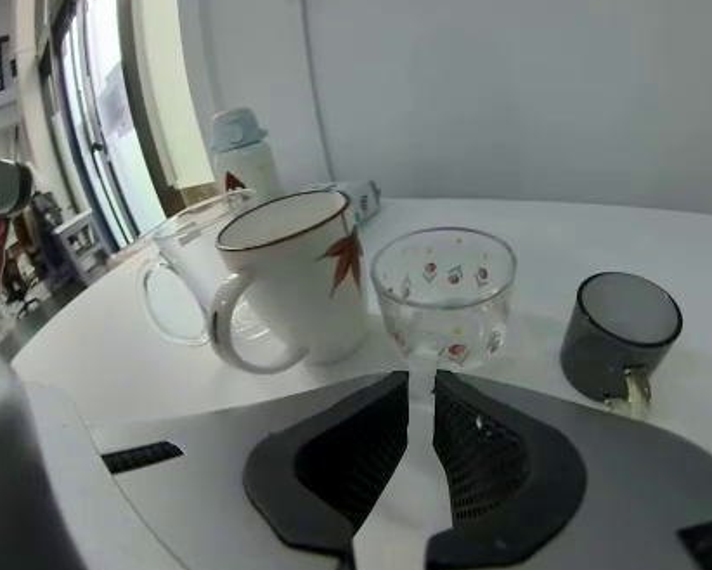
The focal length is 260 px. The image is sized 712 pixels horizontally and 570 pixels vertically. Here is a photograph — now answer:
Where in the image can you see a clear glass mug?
(179, 271)

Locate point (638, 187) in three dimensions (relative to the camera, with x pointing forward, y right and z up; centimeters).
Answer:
(28.3, 51.1, 16.5)

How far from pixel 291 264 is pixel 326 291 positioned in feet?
0.079

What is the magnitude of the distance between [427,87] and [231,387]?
495 mm

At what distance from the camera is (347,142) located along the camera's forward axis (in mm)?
496

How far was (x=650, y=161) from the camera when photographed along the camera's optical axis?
0.809ft

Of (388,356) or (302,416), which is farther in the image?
(388,356)

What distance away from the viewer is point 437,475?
10.5cm

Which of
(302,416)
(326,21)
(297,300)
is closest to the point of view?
(302,416)

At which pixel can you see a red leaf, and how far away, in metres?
(343, 260), 0.133 metres

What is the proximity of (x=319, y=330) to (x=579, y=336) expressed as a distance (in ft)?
0.435

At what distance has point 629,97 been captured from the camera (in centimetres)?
21.0

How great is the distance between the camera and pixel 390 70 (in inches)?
14.69

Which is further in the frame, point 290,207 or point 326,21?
point 326,21

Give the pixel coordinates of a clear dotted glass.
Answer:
(446, 291)

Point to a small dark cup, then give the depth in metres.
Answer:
(621,331), 0.078 metres

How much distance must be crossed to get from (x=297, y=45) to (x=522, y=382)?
0.640m

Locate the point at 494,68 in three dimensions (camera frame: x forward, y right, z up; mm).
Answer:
(297, 211, 353)

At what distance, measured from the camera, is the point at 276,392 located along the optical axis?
0.169 m

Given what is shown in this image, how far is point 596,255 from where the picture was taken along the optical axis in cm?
17.9

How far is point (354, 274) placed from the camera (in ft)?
0.470
